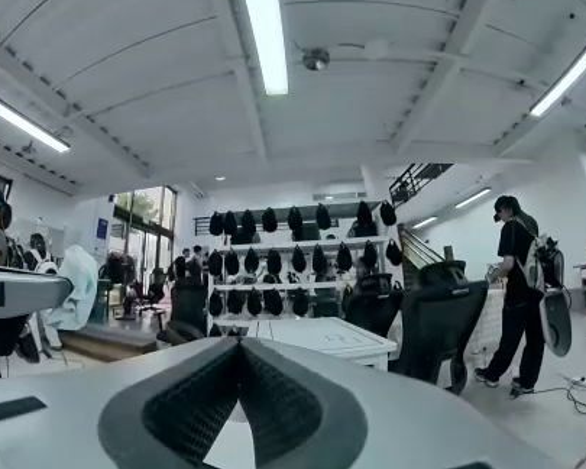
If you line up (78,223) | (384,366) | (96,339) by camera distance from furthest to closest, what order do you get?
1. (78,223)
2. (96,339)
3. (384,366)

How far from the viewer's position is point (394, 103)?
2.280m

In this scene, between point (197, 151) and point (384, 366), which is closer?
point (384, 366)

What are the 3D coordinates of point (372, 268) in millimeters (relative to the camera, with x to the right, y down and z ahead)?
(805, 337, 2220)

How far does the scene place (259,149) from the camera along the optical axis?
270.9 centimetres

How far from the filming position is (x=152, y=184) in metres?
3.075

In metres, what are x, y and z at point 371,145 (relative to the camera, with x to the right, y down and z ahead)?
(1.132, -1.229, 2.999)

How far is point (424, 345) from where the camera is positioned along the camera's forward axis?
0.961m

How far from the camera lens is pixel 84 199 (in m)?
2.964

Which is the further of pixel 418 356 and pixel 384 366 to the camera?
pixel 418 356

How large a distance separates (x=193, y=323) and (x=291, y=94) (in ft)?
9.391

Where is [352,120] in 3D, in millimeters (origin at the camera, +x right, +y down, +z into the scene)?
(774, -1378, 2571)

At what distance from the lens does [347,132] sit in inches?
109.84

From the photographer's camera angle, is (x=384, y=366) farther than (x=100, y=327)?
No

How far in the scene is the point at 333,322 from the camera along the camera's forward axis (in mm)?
1391

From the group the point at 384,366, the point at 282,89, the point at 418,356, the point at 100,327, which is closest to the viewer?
the point at 384,366

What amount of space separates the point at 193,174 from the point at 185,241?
291.1 cm

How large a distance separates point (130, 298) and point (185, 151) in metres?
3.688

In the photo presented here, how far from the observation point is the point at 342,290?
7.132ft

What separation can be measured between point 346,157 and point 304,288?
1.921m

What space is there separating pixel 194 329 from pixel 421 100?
344.8cm

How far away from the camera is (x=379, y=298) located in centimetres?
158.8

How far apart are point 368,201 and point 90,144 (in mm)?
3621
